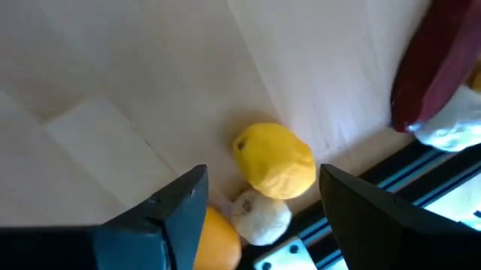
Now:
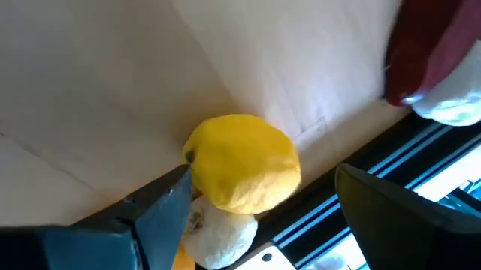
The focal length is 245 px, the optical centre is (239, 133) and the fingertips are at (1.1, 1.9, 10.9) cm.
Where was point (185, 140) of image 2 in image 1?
[237, 136]
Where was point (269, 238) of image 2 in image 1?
[296, 232]
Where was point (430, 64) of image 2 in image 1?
[425, 102]
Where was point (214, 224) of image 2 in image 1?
[260, 208]
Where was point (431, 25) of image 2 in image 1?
[423, 74]
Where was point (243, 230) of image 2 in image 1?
[282, 213]
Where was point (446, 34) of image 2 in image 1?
[434, 80]
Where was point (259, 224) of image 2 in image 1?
[293, 216]
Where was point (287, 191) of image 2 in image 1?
[306, 184]
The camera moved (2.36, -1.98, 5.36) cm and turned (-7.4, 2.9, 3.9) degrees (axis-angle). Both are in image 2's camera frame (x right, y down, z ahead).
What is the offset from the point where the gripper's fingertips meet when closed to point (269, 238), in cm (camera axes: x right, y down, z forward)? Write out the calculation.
In image 1: (296, 232)
Lens distortion: small
Without the rotation = (296, 232) rotated by (7.4, -2.9, -3.9) degrees = (286, 193)
Shift in y = 193 - 238 = -45 px
Pixels from centre = 193 - 133 = 60 px
Depth = (focal length · move down - pixels from centre · move ahead) / shift = (245 · (-1.98) - 60 · 5.36) / (-45) = (-485.1 - 321.6) / (-45) = -806.7 / (-45) = 17.9 cm
Right of the camera = (x - centre x) · depth / focal length = (269 - 239) · 17.9 / 245 = 2.2 cm
Down from the camera = (y - centre y) · depth / focal length = (238 - 133) · 17.9 / 245 = 7.7 cm
From the fingertips = (right, down, depth) - fingertips = (2.2, 7.7, 17.9) - (1.1, 1.9, 10.9) = (1.1, 5.8, 7.0) cm
Between the fingers? no
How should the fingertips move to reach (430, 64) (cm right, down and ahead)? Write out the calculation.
In image 1: (425, 102)
Lens distortion: small
Without the rotation = (425, 102) rotated by (7.4, -2.9, -3.9) degrees = (407, 59)
Shift in x = 407 - 430 = -23 px
Pixels from centre = 407 - 239 = 168 px
Depth = (focal length · move right - pixels from centre · move ahead) / shift = (245 · 2.36 - 168 · 5.36) / (-23) = (578.2 - 900.48) / (-23) = -322.28 / (-23) = 14.0 cm
Right of the camera = (x - centre x) · depth / focal length = (430 - 239) · 14.0 / 245 = 10.9 cm
Down from the camera = (y - centre y) · depth / focal length = (64 - 133) · 14.0 / 245 = -3.9 cm
From the fingertips = (right, down, depth) - fingertips = (10.9, -3.9, 14.0) - (1.1, 1.9, 10.9) = (9.8, -5.8, 3.1) cm
Between the fingers? no
